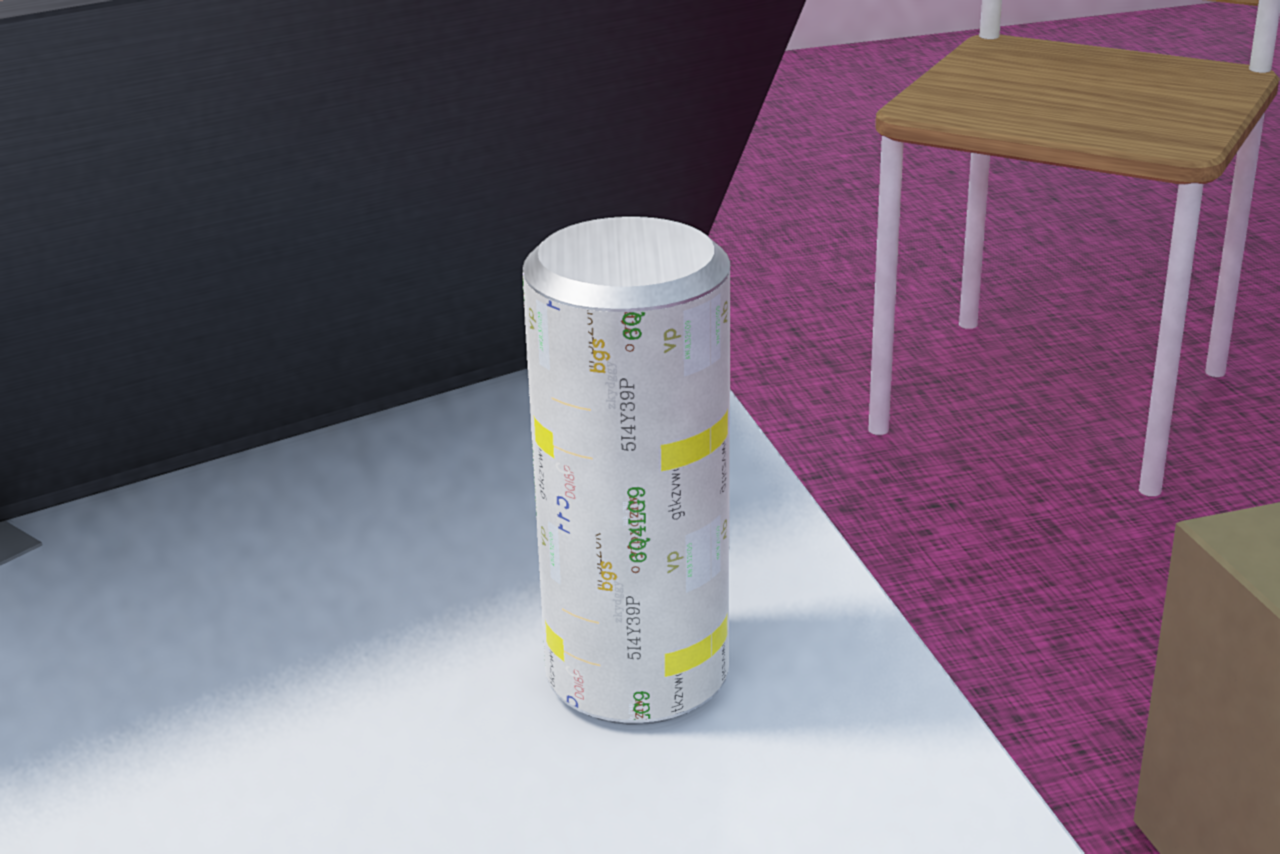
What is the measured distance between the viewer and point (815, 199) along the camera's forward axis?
129.72 inches

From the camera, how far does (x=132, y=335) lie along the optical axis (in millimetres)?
560

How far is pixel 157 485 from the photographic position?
626 millimetres

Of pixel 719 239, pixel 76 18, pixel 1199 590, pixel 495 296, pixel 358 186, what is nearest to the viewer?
pixel 76 18

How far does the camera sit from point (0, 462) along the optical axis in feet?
1.90

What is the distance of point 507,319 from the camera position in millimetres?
663

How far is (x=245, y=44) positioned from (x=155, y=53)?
0.03m

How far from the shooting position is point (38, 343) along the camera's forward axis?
0.54m

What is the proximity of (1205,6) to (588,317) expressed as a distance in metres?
4.26

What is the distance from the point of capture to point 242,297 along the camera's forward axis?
572 mm

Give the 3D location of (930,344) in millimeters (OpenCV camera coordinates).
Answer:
(445, -126, 2759)

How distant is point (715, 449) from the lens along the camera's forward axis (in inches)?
18.52

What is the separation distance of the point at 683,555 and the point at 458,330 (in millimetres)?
204

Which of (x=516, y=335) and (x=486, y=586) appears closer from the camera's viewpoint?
(x=486, y=586)

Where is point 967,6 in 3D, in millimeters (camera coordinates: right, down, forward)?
(761, -977, 4187)

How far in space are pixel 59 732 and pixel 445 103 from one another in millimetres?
214

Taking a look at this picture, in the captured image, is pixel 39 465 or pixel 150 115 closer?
pixel 150 115
